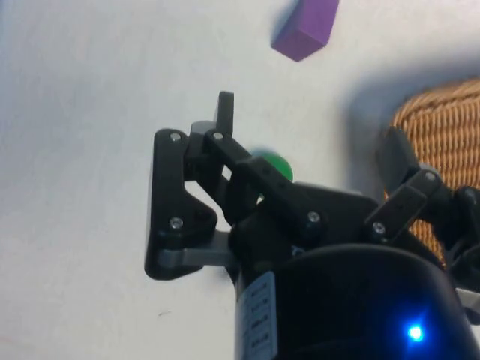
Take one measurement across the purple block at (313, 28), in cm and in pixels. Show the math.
Physical span ~ 3.4 cm
Endpoints: (291, 15), (329, 38)
Span in pixels = sqrt((329 - 291)**2 + (38 - 15)**2) = 44 px
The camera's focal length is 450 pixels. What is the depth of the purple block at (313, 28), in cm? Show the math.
Depth = focal length * physical span / span in pixels = 450 * 3.4 / 44 = 34.8 cm
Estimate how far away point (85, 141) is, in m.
0.401
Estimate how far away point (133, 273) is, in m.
0.516
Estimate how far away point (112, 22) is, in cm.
34.2
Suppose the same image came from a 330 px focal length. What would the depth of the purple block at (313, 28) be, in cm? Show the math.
Depth = focal length * physical span / span in pixels = 330 * 3.4 / 44 = 25.5 cm
